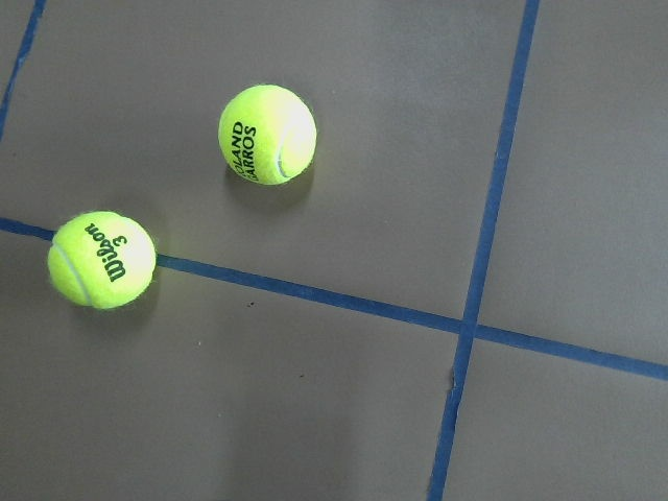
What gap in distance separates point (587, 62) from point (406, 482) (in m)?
0.336

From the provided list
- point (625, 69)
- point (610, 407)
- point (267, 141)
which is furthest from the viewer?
point (625, 69)

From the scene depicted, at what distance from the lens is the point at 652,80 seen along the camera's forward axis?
0.357 meters

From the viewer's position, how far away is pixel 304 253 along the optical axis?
363 mm

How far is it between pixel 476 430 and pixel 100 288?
27.2 cm

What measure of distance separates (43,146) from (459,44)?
34.2cm

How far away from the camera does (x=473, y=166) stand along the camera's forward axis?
360mm

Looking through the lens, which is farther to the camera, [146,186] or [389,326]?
[146,186]

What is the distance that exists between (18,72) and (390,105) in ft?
1.022

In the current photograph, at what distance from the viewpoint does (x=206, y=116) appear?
383mm

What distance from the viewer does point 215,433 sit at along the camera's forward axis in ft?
1.155

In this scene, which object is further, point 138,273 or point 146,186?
point 146,186

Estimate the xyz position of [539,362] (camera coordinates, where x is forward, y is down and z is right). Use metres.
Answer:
(0.340, 0.080, 0.144)

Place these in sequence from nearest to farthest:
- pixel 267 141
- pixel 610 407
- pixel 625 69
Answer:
1. pixel 267 141
2. pixel 610 407
3. pixel 625 69

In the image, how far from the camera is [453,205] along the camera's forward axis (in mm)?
358

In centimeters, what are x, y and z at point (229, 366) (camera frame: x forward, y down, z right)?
(35.7, 8.7, -7.9)

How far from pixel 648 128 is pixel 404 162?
17.9 centimetres

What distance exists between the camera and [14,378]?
37.0 centimetres

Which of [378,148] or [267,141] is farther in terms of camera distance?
[378,148]

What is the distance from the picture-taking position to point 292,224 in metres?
0.366

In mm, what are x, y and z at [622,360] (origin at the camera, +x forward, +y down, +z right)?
(335, 78, 200)

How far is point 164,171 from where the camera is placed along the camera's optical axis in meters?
0.380

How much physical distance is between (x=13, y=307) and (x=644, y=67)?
51.7cm
